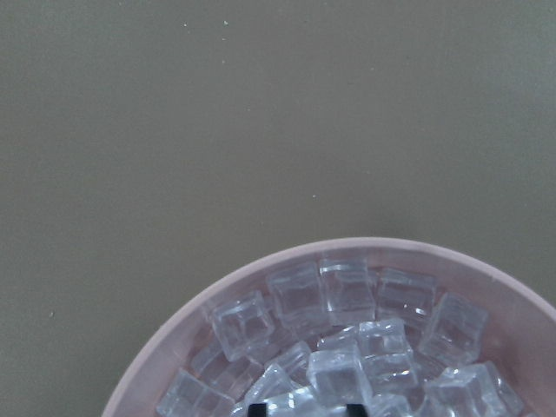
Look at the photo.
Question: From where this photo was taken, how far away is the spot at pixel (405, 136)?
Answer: Approx. 24.8cm.

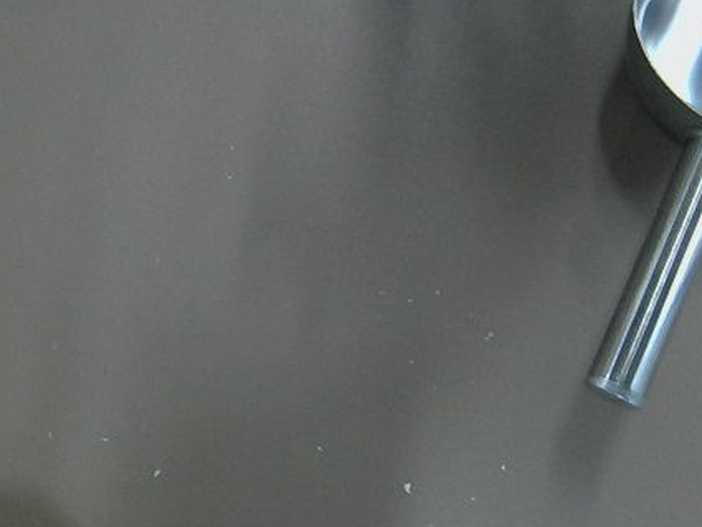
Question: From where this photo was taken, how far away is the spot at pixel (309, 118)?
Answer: Approx. 30.8cm.

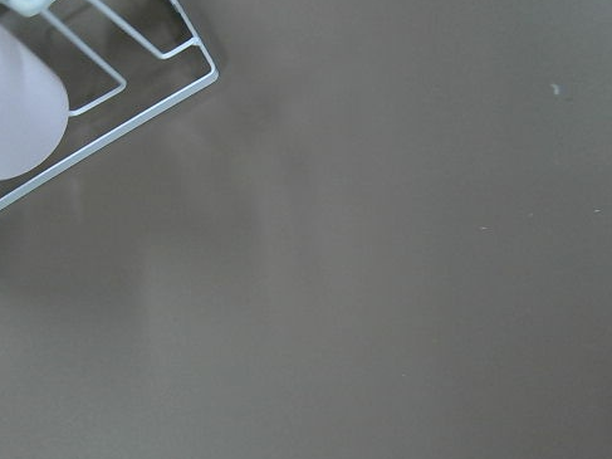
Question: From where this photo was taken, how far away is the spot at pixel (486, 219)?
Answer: Approx. 38.8cm.

